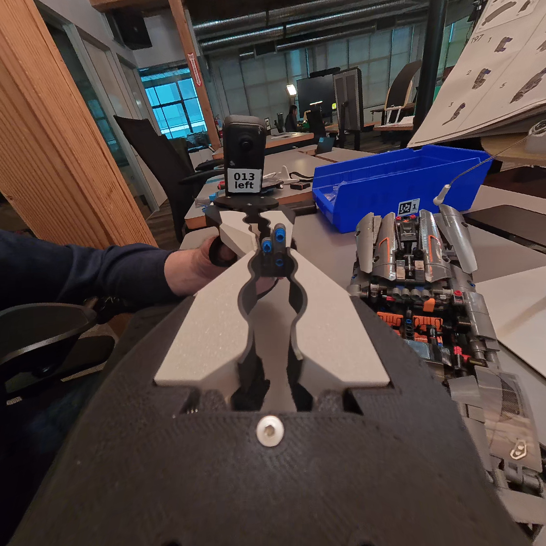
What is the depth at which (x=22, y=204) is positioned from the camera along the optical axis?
1.604 feet

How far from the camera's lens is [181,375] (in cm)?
6.4

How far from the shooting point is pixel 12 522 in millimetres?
212

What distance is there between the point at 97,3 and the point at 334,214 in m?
5.536

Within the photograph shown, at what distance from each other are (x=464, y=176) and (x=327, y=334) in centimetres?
51.5

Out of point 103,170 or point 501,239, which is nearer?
point 501,239

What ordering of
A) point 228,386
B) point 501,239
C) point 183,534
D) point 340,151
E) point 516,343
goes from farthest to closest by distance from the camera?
1. point 340,151
2. point 501,239
3. point 516,343
4. point 228,386
5. point 183,534

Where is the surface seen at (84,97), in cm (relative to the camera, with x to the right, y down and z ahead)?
(-271.2, -252.8, 330.3)

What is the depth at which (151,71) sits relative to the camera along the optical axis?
4805 mm

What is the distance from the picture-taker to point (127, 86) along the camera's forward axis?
3996 millimetres

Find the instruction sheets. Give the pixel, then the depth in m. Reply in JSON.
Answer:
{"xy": [496, 76], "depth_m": 0.244}

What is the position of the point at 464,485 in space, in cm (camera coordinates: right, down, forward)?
(3.8, 4.2, 4.5)

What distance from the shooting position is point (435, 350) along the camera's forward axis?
18.6cm

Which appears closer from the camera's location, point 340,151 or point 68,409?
point 68,409

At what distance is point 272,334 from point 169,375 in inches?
9.11

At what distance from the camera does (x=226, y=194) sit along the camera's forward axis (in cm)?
28.4

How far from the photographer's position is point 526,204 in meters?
0.441

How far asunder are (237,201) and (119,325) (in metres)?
0.619
